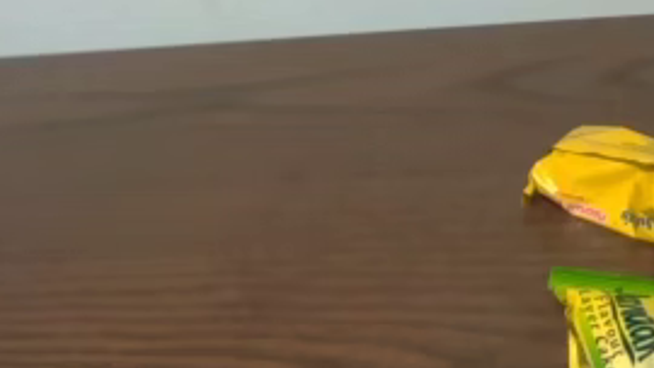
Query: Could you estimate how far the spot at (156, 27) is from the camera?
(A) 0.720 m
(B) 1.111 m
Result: (A) 0.720 m
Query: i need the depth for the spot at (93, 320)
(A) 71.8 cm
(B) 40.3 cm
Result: (B) 40.3 cm
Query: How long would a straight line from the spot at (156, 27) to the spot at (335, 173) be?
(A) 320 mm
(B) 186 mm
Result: (A) 320 mm
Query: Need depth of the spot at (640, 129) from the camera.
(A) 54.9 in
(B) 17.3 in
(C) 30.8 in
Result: (B) 17.3 in
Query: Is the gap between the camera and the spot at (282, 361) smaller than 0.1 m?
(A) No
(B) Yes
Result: (A) No
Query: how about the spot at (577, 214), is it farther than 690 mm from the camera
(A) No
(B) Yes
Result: (A) No
